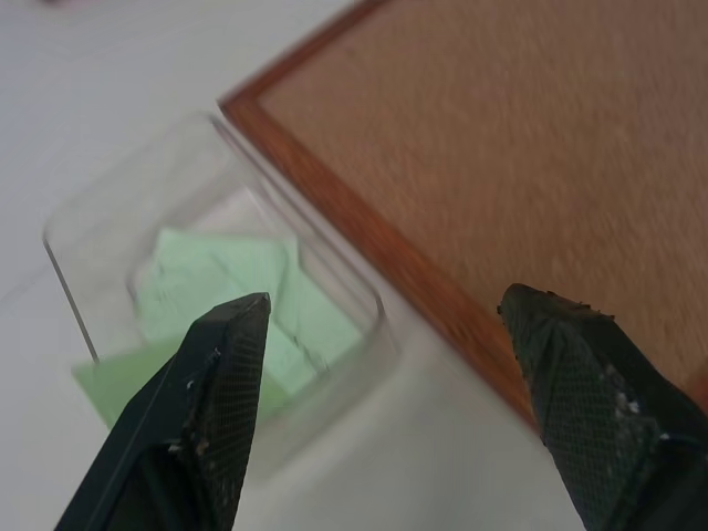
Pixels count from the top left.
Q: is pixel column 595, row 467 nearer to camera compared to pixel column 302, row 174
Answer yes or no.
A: yes
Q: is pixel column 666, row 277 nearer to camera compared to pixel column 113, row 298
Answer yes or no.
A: yes
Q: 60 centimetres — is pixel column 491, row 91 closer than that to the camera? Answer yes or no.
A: yes
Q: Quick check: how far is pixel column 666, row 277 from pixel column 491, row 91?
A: 14.3 centimetres
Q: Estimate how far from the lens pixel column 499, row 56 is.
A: 27.1 centimetres
